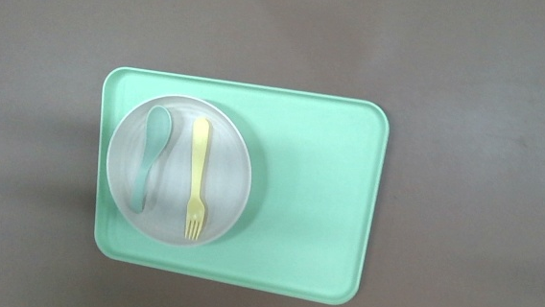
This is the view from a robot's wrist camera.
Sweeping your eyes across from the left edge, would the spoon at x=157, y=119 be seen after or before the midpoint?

Before

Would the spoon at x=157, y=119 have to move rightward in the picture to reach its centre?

Yes

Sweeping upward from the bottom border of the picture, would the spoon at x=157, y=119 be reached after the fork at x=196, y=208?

Yes

